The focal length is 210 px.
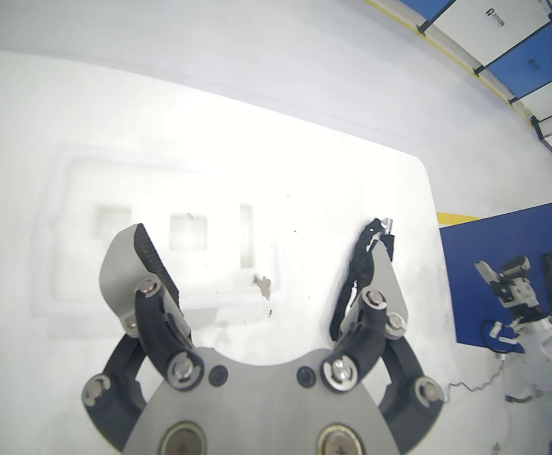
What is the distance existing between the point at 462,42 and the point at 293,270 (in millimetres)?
4196

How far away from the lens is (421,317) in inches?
17.80

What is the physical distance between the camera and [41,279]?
0.727ft

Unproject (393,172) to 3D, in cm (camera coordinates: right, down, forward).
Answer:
(33.5, -15.1, 52.1)

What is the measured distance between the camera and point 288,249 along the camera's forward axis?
14.19 inches

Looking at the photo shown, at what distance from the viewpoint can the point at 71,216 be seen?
9.63 inches

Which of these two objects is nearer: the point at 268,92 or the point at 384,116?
the point at 268,92

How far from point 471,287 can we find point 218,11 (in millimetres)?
1925

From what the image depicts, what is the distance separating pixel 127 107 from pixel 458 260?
978 mm

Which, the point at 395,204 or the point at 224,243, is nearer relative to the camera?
the point at 224,243

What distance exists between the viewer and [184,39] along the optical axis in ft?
3.532

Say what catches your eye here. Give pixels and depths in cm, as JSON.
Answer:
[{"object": "key", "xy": [263, 286], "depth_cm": 32.9}]

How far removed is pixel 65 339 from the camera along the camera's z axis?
0.726ft

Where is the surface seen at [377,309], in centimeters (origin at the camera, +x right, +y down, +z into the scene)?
(4.5, 3.1, 8.1)

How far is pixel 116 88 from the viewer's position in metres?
0.299

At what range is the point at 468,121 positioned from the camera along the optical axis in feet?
7.259

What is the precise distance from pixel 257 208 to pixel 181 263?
148 millimetres

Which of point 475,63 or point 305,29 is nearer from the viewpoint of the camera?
point 305,29
